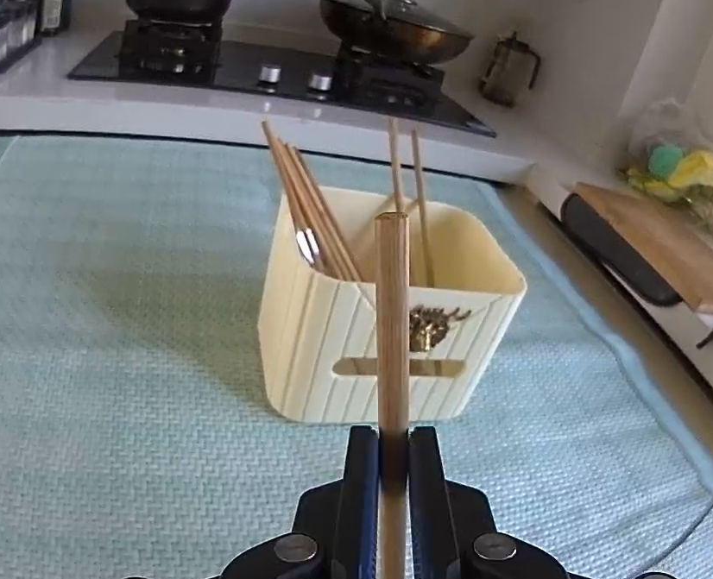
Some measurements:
Relative to the camera, point (x=419, y=256) sits at a depth of 43.1 cm.
The depth of point (x=181, y=421) is 34.5 cm.
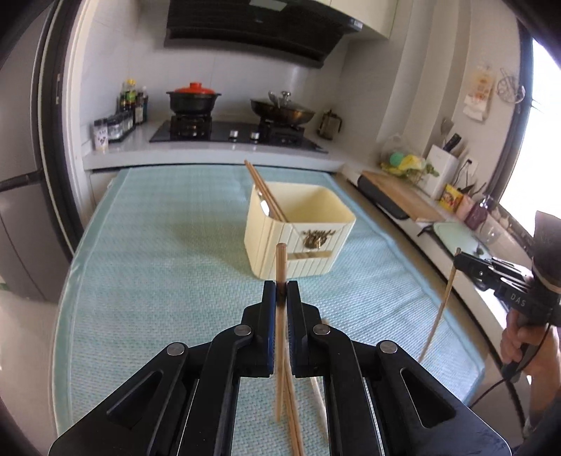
Relative to the camera, point (x=128, y=248) sits at a depth of 34.1 cm.
The depth of point (x=395, y=90) is 77.5 cm.
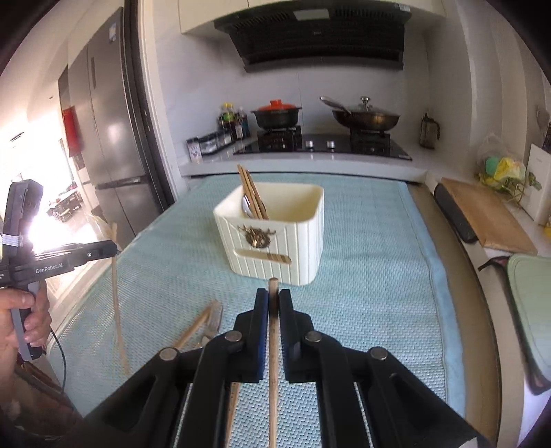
Relative to the camera, point (x=412, y=111) sits at a depth of 84.1 cm.
The depth of point (x=152, y=355) is 25.3 cm.
